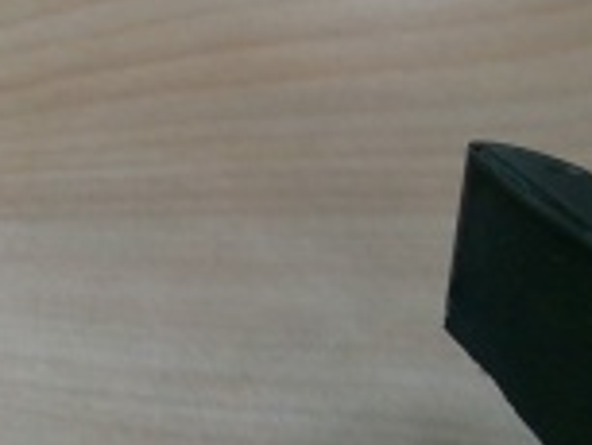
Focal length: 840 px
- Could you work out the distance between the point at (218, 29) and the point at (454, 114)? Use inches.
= 2.0
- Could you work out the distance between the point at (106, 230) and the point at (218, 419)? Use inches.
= 1.6
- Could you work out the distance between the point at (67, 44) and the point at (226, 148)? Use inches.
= 1.8
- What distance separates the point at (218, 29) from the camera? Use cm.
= 17.8
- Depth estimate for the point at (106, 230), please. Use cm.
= 15.5
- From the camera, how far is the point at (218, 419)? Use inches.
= 5.4
